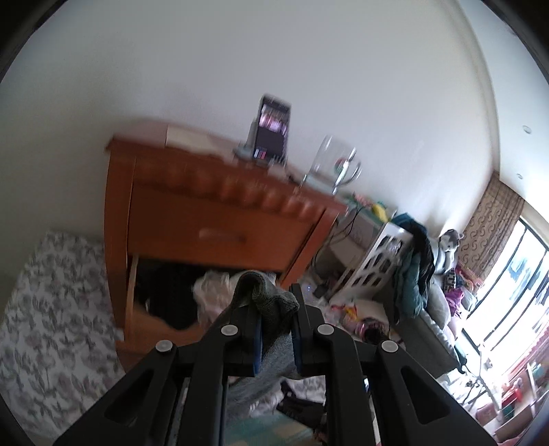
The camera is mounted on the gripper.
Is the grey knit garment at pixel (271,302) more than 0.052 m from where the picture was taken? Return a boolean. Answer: True
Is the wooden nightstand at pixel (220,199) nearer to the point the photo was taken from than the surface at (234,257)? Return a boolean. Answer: True
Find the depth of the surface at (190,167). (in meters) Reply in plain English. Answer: Looks like 0.271 m.
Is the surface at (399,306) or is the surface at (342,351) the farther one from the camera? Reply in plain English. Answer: The farther one is the surface at (399,306).
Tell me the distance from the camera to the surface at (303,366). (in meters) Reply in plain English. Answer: It's 0.064 m away.
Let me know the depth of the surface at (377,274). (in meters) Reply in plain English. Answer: Around 1.002 m.
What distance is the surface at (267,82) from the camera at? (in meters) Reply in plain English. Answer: Roughly 0.558 m.
